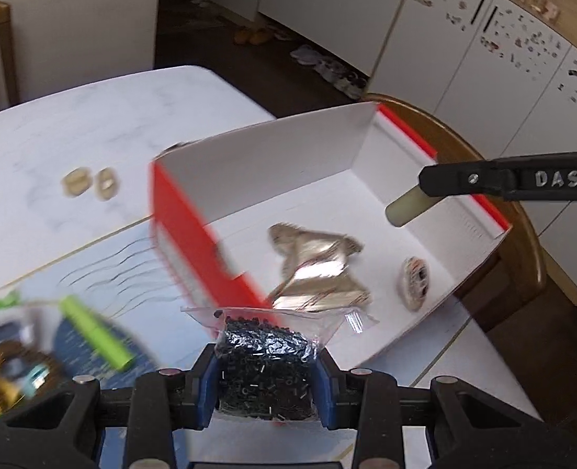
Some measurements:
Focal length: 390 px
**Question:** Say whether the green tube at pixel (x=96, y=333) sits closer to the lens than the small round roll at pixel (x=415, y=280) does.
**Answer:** yes

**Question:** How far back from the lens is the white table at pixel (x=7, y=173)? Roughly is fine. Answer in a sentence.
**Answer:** The estimated depth of the white table at pixel (x=7, y=173) from the camera is 372 millimeters.

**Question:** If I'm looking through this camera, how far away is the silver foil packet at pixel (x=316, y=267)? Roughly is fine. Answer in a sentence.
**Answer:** In this image, the depth of the silver foil packet at pixel (x=316, y=267) is roughly 350 millimeters.

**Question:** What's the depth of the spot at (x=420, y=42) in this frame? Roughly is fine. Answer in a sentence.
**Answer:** Looking through the camera, the spot at (x=420, y=42) is about 1731 millimeters away.

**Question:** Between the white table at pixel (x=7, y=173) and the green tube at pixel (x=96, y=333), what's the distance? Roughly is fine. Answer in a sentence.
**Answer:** The Euclidean distance from the white table at pixel (x=7, y=173) to the green tube at pixel (x=96, y=333) measures 251 millimeters.

